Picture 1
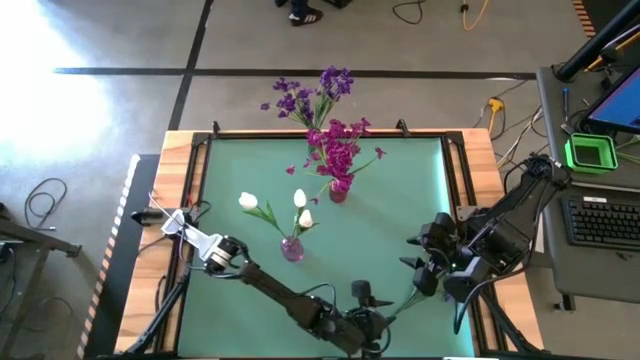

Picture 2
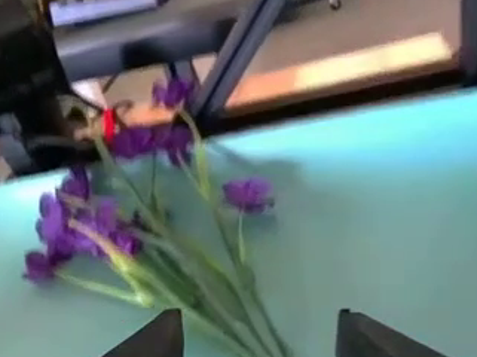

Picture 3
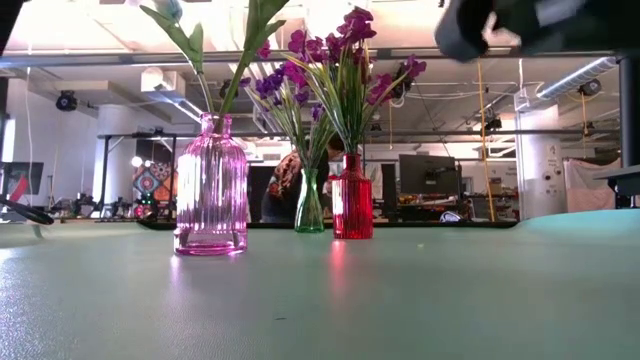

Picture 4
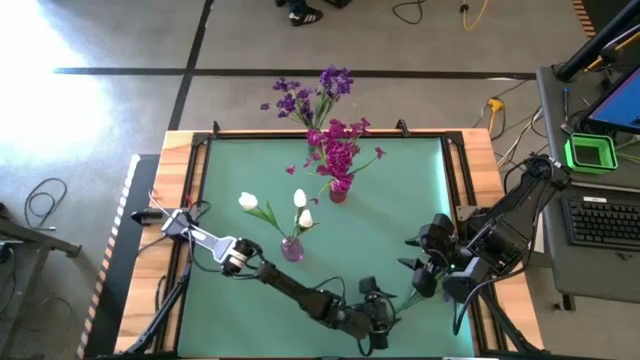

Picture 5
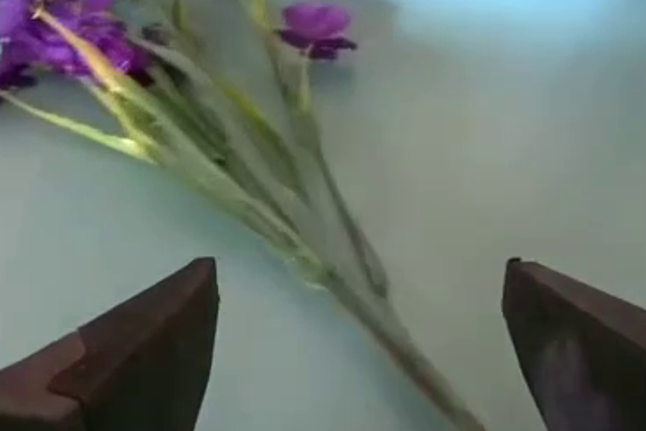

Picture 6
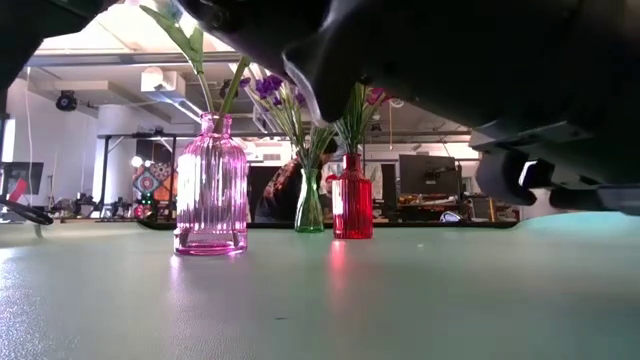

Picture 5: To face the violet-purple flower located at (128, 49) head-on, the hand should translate 8.2 cm to the left and 3.1 cm up.
